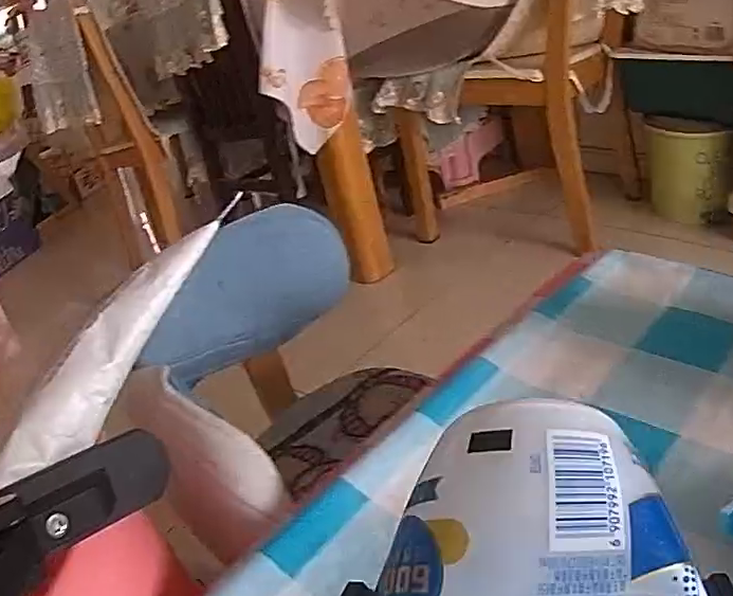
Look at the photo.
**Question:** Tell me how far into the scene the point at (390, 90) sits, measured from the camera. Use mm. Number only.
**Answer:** 1415

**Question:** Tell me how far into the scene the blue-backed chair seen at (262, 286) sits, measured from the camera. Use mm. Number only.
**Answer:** 660

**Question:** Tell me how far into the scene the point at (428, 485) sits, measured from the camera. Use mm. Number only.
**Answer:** 109

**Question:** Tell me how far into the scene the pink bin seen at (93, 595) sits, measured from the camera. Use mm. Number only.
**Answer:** 259

